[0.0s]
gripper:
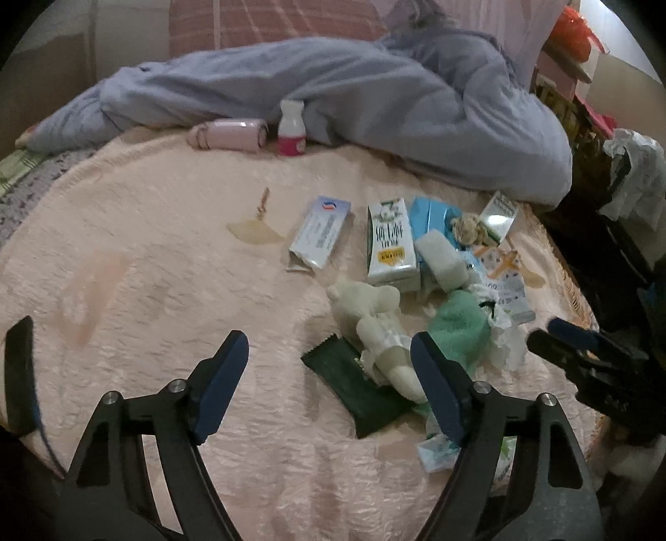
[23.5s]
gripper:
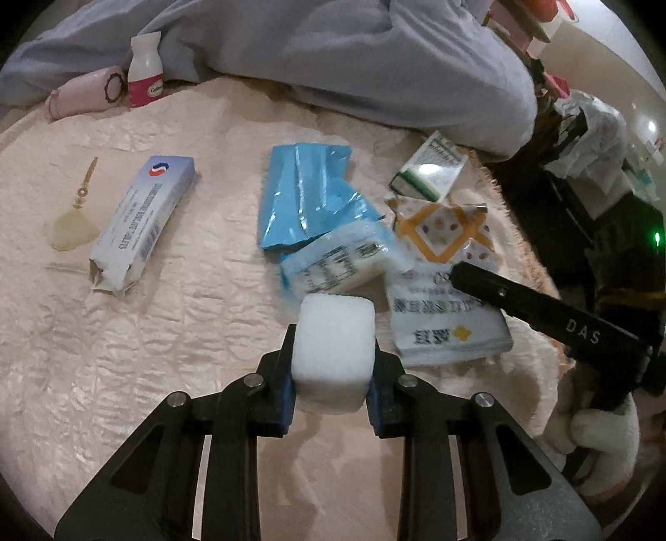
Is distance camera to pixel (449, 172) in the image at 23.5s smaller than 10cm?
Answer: no
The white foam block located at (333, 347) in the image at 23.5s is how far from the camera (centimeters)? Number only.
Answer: 9.0
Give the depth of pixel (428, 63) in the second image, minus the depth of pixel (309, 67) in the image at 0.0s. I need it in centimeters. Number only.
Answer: -16.1
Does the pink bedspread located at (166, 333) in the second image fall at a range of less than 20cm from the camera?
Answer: yes
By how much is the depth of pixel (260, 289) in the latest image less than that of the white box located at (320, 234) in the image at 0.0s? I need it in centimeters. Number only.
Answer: 12.4
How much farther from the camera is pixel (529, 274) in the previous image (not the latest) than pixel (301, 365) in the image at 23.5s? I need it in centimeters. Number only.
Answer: 21.1
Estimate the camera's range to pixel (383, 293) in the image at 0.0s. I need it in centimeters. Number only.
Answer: 21.1
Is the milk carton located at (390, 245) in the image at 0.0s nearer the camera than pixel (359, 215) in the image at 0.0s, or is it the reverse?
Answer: milk carton located at (390, 245) in the image at 0.0s
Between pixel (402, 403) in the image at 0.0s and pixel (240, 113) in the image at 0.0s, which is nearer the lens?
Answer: pixel (402, 403) in the image at 0.0s
